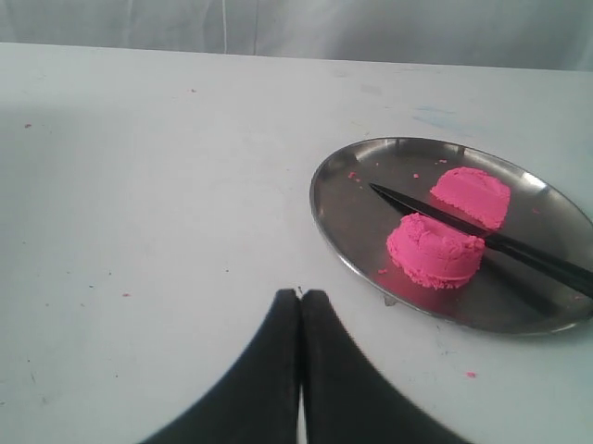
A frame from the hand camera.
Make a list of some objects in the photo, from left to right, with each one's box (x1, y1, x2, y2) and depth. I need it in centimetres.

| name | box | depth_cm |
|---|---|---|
| dark gray plate | [310, 138, 593, 334] | 35.5 |
| black knife | [370, 183, 593, 299] | 34.6 |
| pink play dough piece | [386, 214, 485, 289] | 34.2 |
| pink play dough piece | [431, 167, 511, 229] | 41.6 |

